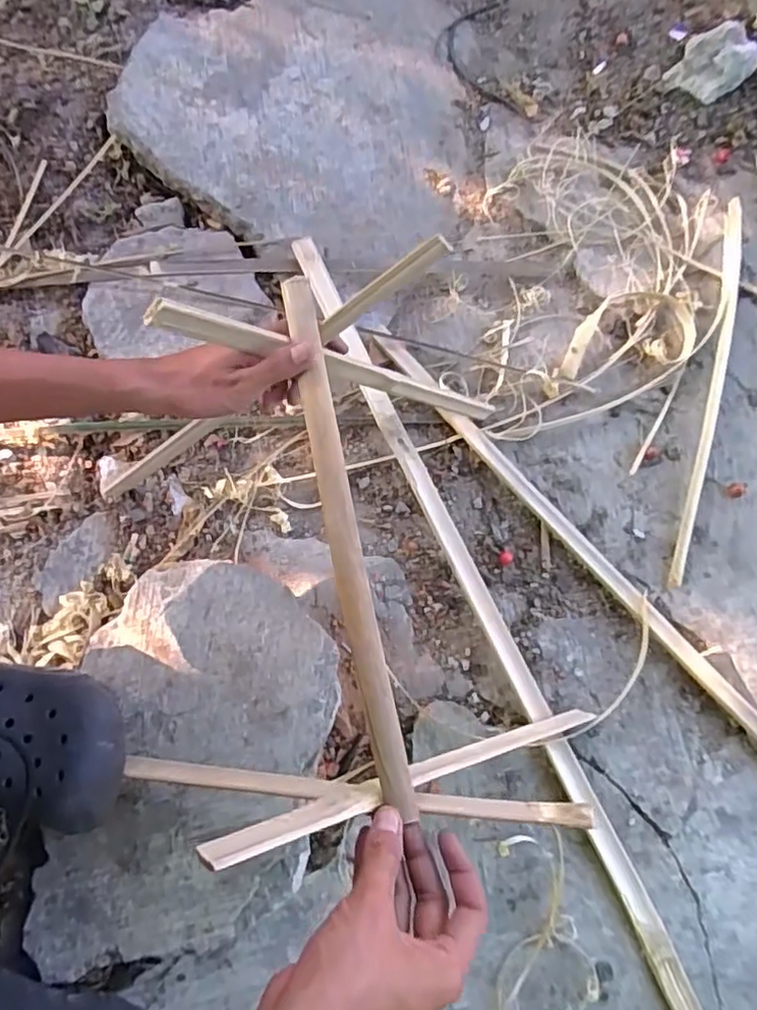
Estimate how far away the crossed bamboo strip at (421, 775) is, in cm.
47.8
